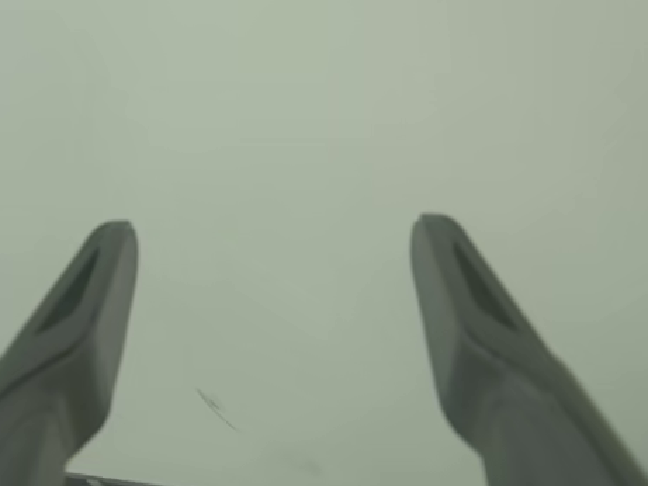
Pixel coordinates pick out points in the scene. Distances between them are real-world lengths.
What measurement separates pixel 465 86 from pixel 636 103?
0.10 metres

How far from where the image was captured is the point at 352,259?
570 millimetres

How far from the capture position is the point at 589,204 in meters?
0.49

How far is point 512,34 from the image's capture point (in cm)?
45.2

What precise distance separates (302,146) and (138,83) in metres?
0.14

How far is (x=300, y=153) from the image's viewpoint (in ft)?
1.75

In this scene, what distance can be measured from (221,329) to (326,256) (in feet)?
0.46

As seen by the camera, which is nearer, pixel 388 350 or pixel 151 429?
pixel 388 350

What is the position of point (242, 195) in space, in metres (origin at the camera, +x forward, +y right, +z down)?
(0.569, -0.066, -0.041)

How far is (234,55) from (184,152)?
97 mm

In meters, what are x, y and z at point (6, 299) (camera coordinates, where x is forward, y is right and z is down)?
(0.713, -0.339, 0.061)

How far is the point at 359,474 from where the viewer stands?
0.69 m

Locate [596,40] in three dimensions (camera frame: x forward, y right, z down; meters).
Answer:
(0.441, 0.167, -0.126)

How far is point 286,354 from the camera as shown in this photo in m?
0.64

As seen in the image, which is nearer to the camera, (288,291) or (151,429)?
(288,291)

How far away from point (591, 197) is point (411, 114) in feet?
0.43

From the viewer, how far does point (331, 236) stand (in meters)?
0.56

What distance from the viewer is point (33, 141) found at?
60.0 centimetres

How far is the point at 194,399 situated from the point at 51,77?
349mm

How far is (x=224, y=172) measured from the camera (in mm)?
562
